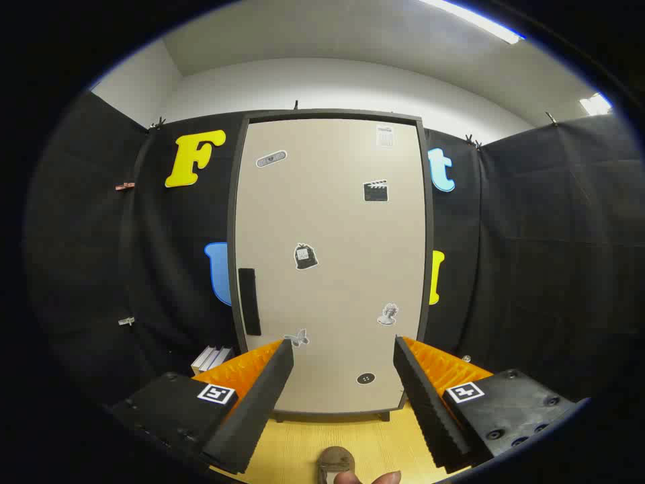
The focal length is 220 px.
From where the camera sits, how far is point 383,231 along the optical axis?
13.35 inches

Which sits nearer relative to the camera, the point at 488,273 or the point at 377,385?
the point at 377,385

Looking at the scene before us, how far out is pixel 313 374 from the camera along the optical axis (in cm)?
34.3

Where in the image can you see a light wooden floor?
(304, 439)

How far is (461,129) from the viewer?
906 millimetres

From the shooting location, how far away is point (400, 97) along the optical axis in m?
0.882

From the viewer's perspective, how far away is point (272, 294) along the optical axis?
0.345m

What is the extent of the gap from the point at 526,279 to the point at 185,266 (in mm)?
1388

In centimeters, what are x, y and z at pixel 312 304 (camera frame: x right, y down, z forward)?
(-1.7, 11.6, 34.3)

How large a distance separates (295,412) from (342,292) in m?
0.358

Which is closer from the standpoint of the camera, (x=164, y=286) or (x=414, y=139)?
(x=414, y=139)

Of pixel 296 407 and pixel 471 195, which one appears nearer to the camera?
pixel 296 407

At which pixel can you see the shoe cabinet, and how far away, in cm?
(330, 265), 34.2 cm

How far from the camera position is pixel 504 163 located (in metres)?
0.704

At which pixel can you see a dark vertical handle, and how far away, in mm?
(248, 300), 341 mm

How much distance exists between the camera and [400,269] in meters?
0.338

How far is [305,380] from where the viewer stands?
0.344 meters

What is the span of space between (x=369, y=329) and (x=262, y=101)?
110.9 centimetres

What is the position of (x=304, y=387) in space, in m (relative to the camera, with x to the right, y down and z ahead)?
(-0.044, 0.327, 0.344)

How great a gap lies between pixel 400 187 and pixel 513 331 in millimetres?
919
